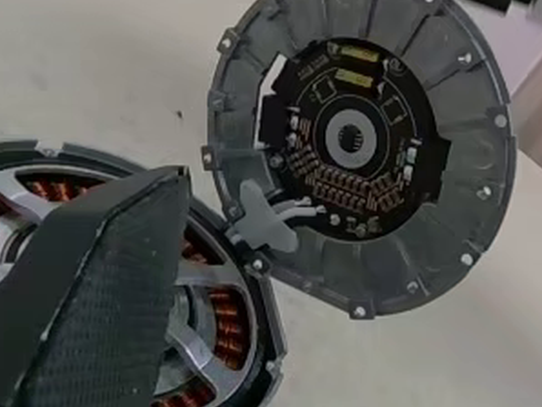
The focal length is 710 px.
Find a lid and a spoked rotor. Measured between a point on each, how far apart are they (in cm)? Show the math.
Lid: at (364, 138), depth ≈ 17.5 cm
Spoked rotor: at (4, 242), depth ≈ 16.9 cm
Difference across the image ≈ 9.0 cm
Depth difference = 17.5 - 16.9 = 0.6 cm
Straight-line distance = √(difference across the image² + depth difference²) = √(9.0² + 0.6²) = 9.0 cm
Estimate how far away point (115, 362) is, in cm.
7.5
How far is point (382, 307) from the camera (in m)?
0.18
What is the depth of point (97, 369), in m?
0.07
